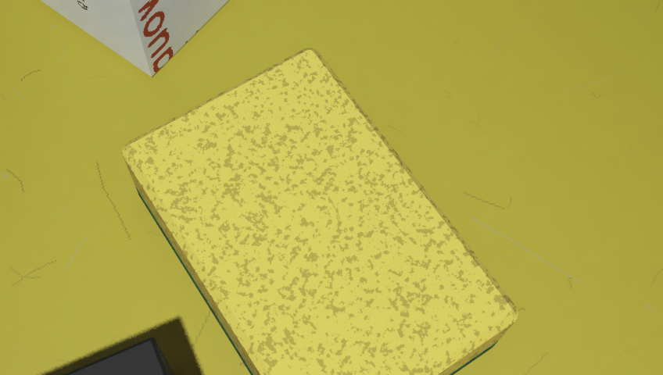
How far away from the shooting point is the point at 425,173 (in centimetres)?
24.6

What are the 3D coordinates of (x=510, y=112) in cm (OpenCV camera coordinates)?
(5.5, -2.3, 25.6)

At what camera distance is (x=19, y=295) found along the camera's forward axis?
22.5 centimetres

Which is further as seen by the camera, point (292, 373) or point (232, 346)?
point (232, 346)

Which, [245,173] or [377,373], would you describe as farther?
[245,173]

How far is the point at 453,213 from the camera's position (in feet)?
0.790

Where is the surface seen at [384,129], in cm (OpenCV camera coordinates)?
(1.6, -1.8, 25.2)

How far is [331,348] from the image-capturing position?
0.638ft

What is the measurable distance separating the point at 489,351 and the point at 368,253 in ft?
0.155

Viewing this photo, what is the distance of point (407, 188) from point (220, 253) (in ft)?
0.164

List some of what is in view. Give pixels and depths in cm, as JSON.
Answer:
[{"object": "sponge", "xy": [314, 233], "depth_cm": 20.7}]

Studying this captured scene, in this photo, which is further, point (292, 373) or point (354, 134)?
point (354, 134)

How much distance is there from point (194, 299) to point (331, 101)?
65 mm

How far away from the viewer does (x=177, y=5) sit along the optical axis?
0.244 metres

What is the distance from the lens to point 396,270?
20.3 cm

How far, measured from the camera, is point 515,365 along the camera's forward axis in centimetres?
22.3

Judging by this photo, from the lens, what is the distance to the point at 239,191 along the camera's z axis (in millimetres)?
211

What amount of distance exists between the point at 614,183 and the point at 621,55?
4.6 centimetres
